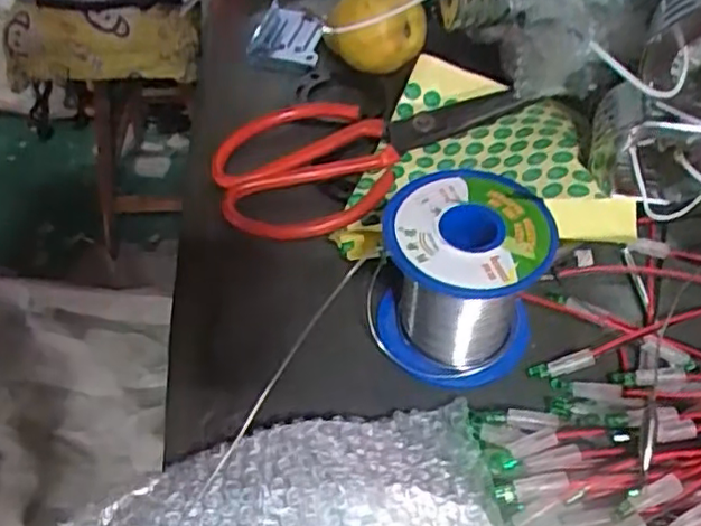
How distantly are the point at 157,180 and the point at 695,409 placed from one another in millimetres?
1507

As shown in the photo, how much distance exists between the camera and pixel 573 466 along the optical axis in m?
0.261

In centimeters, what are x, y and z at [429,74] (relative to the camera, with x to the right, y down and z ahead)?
(4.6, -11.0, 42.4)

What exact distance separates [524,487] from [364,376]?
0.077 m

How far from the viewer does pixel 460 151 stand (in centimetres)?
38.5

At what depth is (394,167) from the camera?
38.0 centimetres

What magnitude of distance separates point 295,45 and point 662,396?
1.044ft

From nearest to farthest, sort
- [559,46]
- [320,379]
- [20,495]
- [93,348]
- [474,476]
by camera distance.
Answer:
[474,476], [320,379], [559,46], [20,495], [93,348]

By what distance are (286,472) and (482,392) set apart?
3.64 inches

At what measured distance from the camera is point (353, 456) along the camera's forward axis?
26.2cm

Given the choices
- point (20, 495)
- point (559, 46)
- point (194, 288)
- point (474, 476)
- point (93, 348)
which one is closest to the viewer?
point (474, 476)

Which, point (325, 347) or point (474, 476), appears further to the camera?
point (325, 347)

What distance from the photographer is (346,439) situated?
0.878 ft

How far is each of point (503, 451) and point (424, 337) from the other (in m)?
0.064

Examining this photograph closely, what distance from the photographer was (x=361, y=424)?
0.894ft

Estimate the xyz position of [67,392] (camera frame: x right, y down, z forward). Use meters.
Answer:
(-0.477, 0.218, 1.221)

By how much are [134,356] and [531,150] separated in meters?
0.950

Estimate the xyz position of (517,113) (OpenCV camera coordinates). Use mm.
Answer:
(91, -81, 392)

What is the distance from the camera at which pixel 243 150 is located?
16.10 inches

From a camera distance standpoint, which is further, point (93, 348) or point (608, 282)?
point (93, 348)

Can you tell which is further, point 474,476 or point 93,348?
point 93,348

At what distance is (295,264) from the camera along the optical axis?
34.8 centimetres

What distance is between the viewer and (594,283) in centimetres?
34.3
